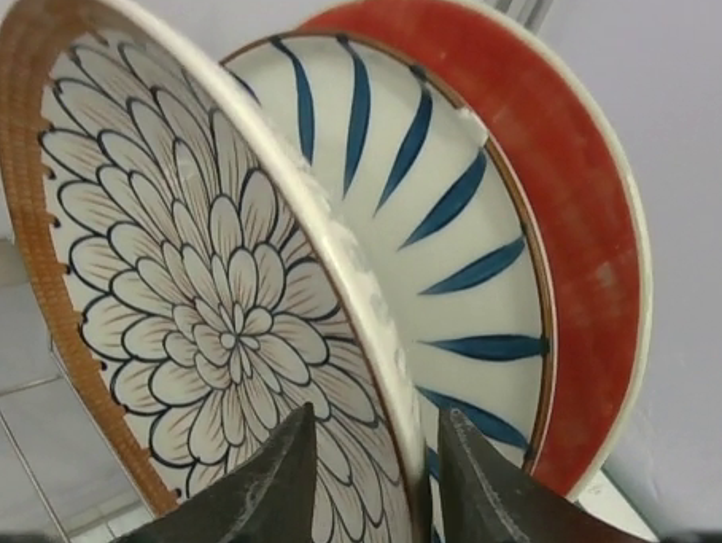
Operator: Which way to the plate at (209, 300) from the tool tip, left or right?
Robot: left
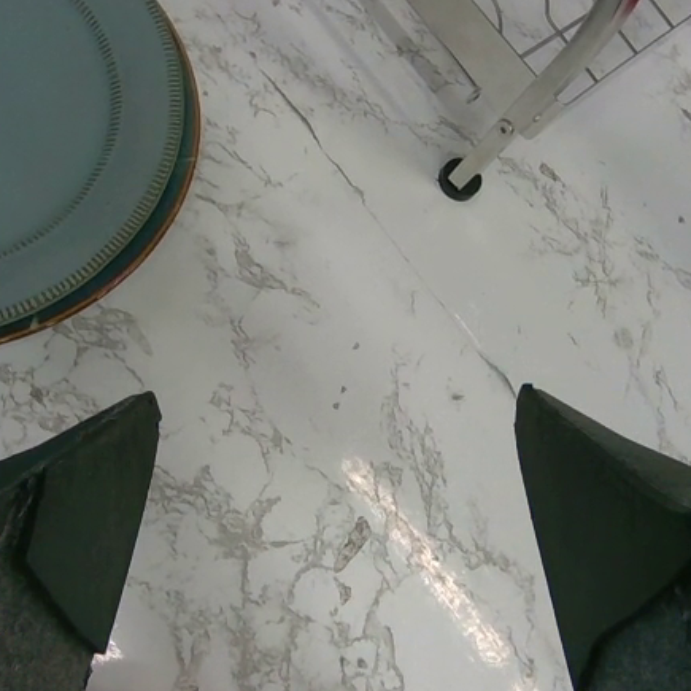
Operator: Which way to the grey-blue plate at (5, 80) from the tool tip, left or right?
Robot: left
